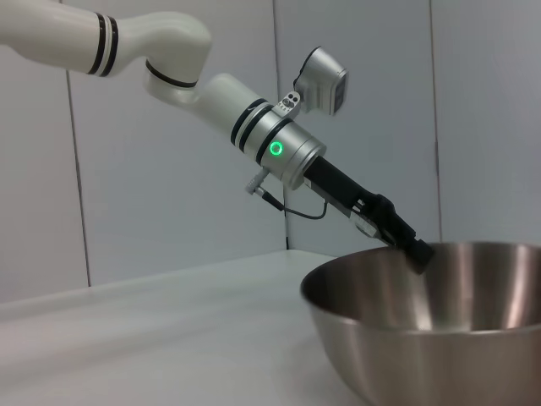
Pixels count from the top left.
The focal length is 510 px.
**Depth check: is the surface at [244, 264] in front of the surface at [396, 294] from the camera's point of view?**
No.

**Say the depth of the surface at [83, 307]. Answer in millimetres. Reply in plain English.**
The camera sees the surface at [83, 307] at a depth of 747 millimeters.

**Does the camera see the surface at [476, 57] from a shorter distance than the surface at [194, 339]?**
No.

**For this image, determine the depth of the surface at [311, 386]. Answer in millimetres. Reply in plain English.**
The surface at [311, 386] sits 452 millimeters from the camera.

**From this vantage point, how far off is the surface at [452, 345], in millimetres? Reply in plain English.**
The range from the camera to the surface at [452, 345] is 320 millimeters.

**In three-dimensional space, how far apart are the surface at [476, 57] and the surface at [311, 386], in millimetres? Reply in plain English.**
The segment joining the surface at [476, 57] and the surface at [311, 386] has a length of 478 millimeters.

